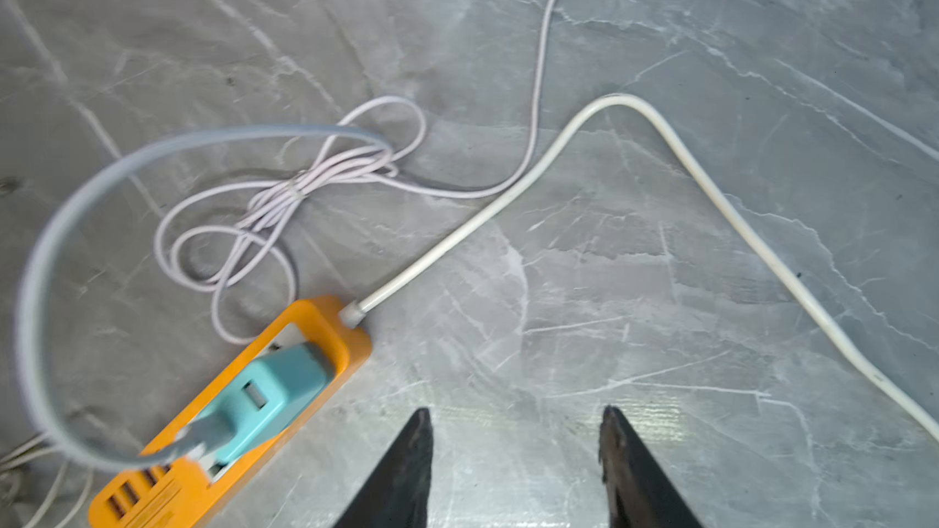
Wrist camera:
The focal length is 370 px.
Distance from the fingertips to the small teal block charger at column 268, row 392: 13.9 cm.
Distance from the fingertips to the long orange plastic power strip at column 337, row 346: 15.8 cm.
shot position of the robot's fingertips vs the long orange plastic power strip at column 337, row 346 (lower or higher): Lower.
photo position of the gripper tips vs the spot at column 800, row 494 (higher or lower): Higher.
